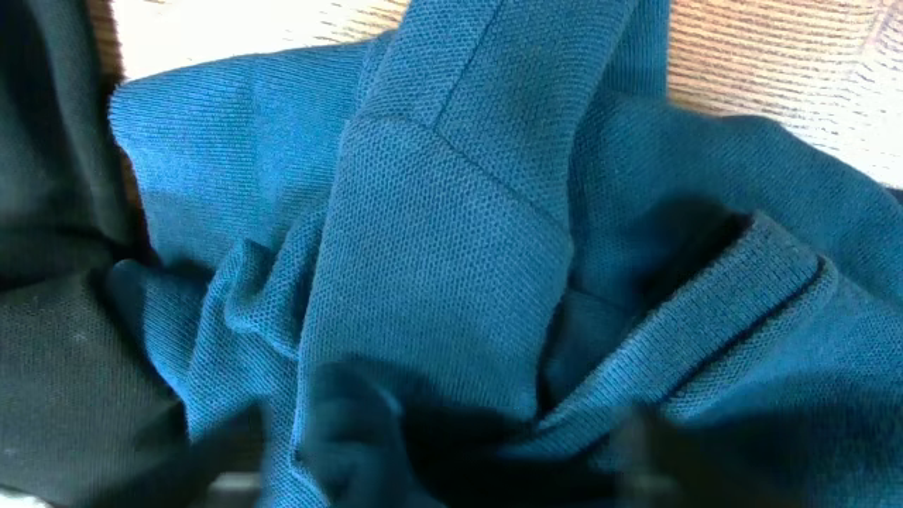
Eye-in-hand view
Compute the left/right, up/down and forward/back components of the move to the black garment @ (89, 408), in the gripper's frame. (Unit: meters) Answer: 0.100 m to the left, then 0.021 m down, then 0.023 m forward.
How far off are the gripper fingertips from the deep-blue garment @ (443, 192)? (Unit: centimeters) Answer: Roughly 4.6 cm.
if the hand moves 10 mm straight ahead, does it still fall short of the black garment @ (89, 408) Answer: Yes.
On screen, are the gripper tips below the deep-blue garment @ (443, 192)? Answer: Yes.
